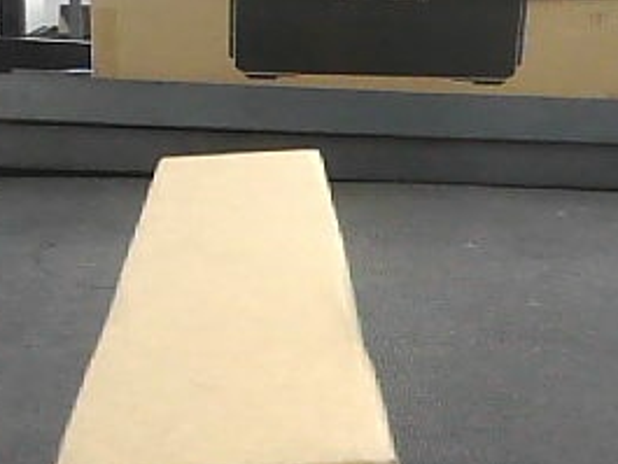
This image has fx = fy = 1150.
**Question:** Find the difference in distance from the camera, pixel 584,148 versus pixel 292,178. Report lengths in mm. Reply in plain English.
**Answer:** Pixel 584,148 is 514 mm farther back.

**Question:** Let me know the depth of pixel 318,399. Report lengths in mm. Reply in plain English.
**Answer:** Close to 278 mm.

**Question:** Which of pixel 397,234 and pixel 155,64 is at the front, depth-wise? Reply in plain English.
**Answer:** It looks like pixel 397,234 is nearer.

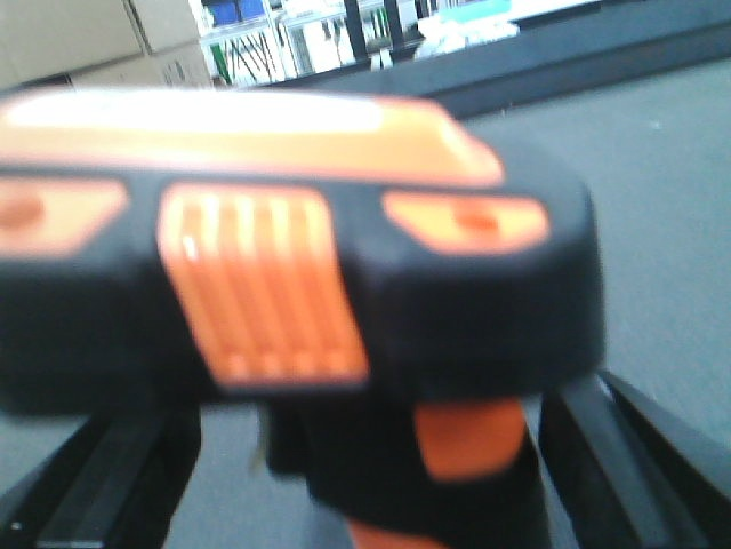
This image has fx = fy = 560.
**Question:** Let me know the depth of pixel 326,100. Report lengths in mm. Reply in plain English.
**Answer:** Close to 78 mm.

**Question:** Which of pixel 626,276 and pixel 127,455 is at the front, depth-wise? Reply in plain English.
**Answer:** It looks like pixel 127,455 is nearer.

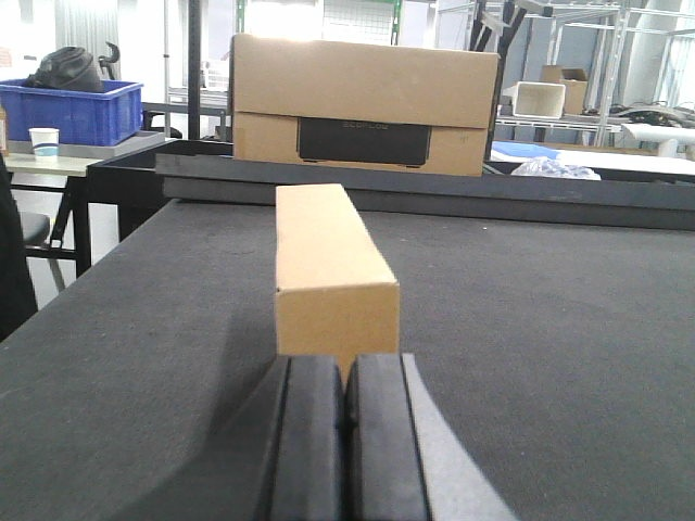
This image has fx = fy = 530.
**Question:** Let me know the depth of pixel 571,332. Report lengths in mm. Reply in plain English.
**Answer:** Close to 558 mm.

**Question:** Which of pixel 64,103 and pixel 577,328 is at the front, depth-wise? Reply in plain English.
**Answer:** It looks like pixel 577,328 is nearer.

